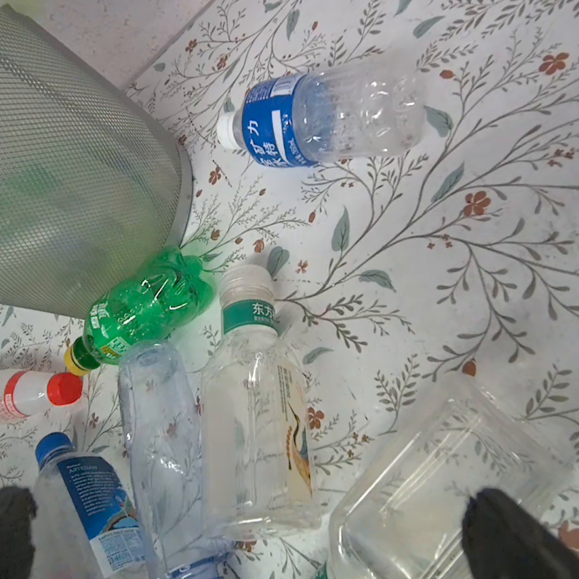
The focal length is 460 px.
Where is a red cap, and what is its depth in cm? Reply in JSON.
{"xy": [64, 389], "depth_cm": 46.6}
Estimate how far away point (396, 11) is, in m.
0.366
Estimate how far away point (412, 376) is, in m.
0.273
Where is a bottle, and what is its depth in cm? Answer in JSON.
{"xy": [340, 112], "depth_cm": 33.4}
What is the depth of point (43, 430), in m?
0.503
